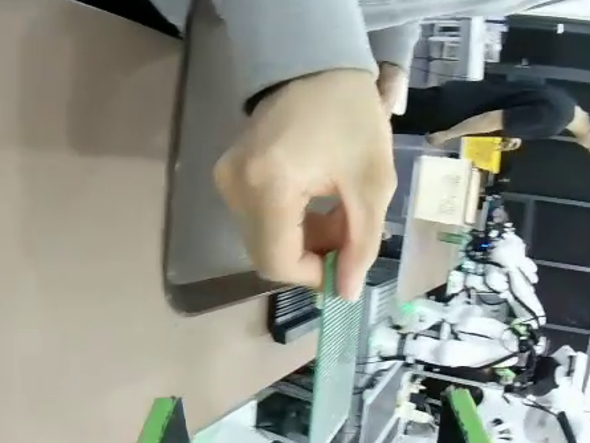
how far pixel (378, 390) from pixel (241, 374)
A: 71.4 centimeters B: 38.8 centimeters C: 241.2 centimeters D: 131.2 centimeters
D
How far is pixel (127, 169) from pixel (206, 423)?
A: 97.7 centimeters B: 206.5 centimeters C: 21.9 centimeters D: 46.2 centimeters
D
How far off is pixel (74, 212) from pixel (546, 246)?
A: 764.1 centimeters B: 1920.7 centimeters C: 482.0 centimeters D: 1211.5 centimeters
C
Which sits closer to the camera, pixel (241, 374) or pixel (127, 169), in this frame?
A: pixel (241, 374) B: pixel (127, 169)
B
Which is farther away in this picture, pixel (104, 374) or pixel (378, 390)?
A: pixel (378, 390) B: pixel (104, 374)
A
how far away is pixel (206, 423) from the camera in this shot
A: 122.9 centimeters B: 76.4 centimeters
B
